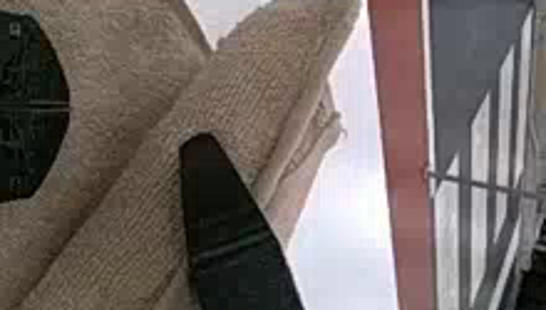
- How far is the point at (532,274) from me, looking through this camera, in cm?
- Close to 901 cm.
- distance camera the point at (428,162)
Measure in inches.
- The depth is 142 in.
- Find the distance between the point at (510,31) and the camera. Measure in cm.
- Maybe 526 cm.
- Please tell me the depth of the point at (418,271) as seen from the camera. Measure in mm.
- 3821 mm or so.
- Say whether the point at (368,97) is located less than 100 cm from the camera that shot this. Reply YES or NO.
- YES
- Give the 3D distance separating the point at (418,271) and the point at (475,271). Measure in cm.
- About 215 cm.
